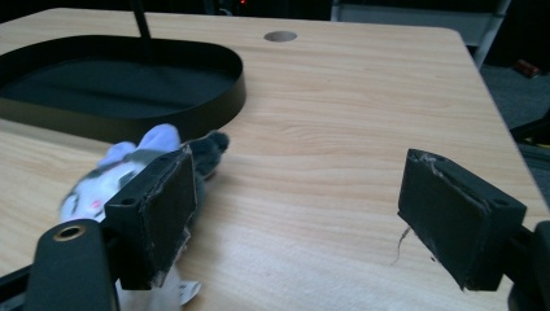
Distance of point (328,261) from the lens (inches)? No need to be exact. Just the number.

6

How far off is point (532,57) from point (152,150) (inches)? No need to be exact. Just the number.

74

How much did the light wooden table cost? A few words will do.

can't tell from the photo

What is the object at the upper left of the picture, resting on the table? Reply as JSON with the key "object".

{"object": "black tray with rounded ends"}

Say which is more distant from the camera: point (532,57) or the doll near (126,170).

point (532,57)

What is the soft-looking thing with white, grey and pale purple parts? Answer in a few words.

a plush toy

